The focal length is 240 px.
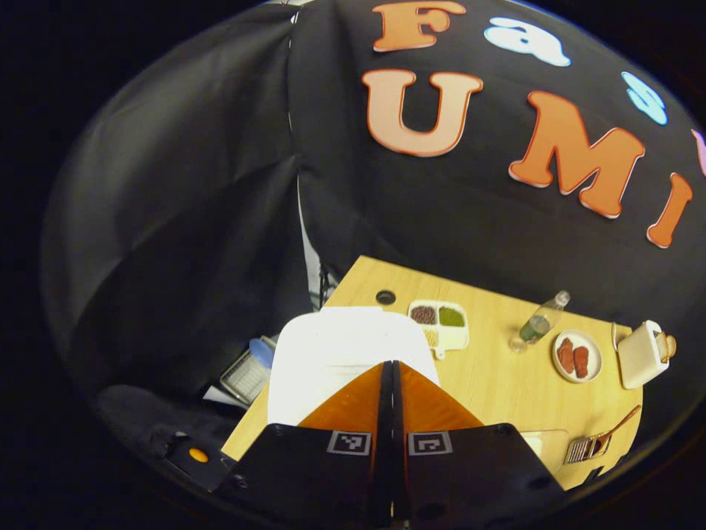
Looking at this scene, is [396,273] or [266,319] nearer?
[396,273]

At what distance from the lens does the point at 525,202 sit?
46.3 cm

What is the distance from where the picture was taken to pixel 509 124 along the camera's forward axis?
14.52 inches

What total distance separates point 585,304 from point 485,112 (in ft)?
2.460

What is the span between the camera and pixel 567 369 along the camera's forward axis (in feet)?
1.154

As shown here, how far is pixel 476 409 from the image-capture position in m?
0.330

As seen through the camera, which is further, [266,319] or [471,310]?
[266,319]

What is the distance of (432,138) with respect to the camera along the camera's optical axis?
0.517 m

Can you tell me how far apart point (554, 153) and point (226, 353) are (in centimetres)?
133.9

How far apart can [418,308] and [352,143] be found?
637mm

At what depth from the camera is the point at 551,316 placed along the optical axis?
34.7 cm

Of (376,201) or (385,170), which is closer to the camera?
(385,170)

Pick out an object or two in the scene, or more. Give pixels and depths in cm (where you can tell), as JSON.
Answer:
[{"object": "wooden table", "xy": [493, 375], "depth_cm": 40.2}, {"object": "white rice cooker", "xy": [339, 353]}]

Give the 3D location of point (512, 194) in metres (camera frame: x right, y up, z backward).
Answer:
(0.399, 0.209, -0.473)

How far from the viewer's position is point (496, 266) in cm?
61.9

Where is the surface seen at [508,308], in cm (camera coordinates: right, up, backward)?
(46.0, -15.1, -57.9)

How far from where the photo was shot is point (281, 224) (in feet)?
2.983

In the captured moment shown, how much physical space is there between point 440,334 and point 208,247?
682 millimetres
